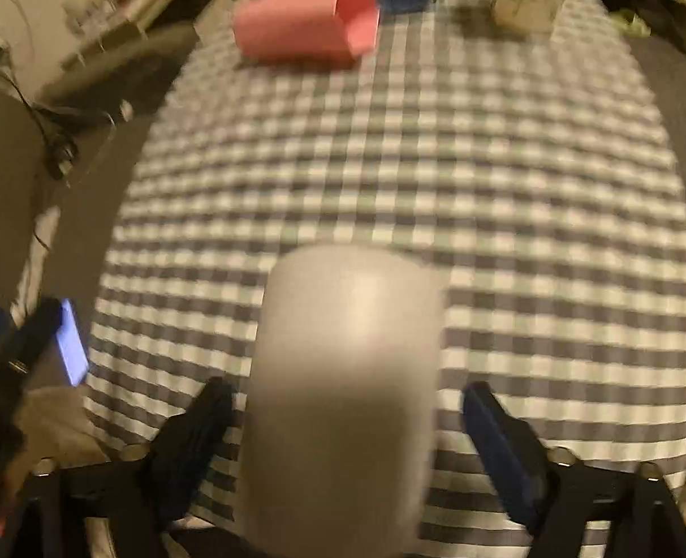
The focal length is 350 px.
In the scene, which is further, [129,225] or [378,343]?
[129,225]

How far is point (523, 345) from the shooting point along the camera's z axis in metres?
0.136

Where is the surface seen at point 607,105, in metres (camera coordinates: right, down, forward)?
(0.164, -0.110, 0.150)

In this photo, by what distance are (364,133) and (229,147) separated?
0.091 meters

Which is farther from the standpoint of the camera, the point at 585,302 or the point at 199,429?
the point at 585,302

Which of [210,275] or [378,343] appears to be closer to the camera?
[378,343]

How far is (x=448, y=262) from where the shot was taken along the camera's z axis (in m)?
0.155

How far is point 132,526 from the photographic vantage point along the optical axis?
4.4 centimetres

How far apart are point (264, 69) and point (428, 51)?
120 mm

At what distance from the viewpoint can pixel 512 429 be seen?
0.074 meters

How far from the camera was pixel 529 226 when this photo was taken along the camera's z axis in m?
0.149

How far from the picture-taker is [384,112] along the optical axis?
0.187 m

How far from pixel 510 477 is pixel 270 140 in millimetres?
209

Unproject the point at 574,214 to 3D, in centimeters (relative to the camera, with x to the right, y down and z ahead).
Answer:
(11.4, -3.3, 14.3)

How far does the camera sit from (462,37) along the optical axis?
7.49 inches

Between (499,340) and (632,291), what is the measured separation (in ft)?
0.248

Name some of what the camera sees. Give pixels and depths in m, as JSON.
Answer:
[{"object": "plain pale cup", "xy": [344, 407], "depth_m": 0.088}]

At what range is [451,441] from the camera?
0.134 metres
